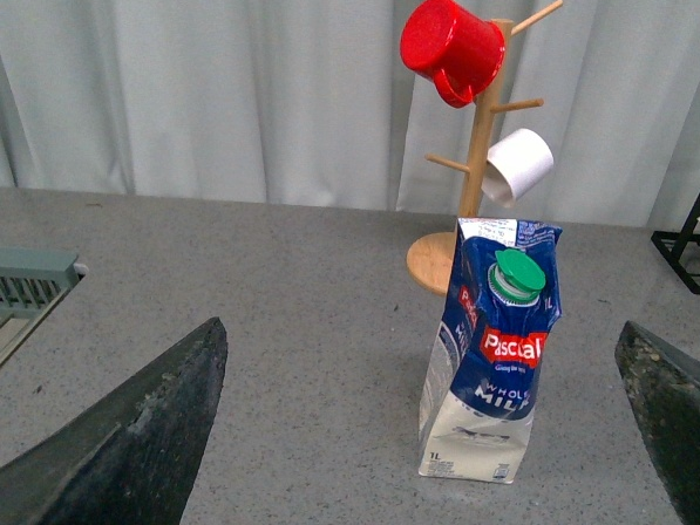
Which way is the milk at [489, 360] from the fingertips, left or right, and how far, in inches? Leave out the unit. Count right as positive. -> +2.2
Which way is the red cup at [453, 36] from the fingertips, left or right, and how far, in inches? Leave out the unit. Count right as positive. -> +2.2
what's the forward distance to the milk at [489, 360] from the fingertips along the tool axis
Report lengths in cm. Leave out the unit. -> 12.2
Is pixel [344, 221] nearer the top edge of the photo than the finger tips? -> yes
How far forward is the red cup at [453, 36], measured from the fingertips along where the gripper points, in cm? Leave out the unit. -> 34.3
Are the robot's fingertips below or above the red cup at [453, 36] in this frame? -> below
